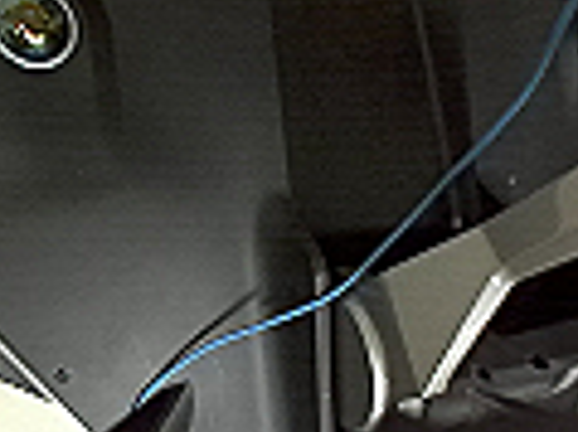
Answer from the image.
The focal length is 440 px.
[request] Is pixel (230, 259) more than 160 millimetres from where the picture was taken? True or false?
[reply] true
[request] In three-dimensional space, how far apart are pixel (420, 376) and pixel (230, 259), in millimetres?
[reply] Around 148 millimetres.
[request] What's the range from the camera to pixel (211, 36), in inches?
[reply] Its depth is about 13.0 inches.
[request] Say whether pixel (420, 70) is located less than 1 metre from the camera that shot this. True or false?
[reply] true
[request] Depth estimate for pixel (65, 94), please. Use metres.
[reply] It's roughly 0.291 metres from the lens.
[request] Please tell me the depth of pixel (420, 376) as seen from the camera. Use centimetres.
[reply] It's about 26.8 centimetres away.
